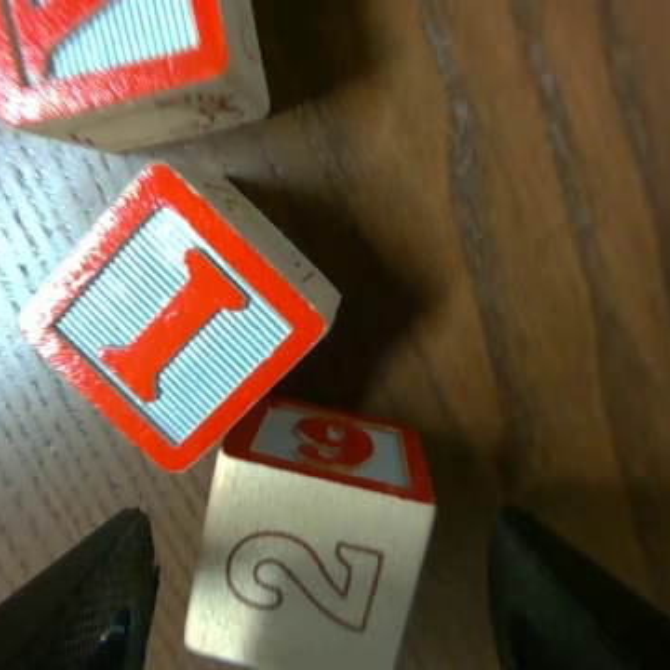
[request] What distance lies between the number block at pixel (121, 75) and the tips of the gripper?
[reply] 7.3 centimeters from the fingertips.
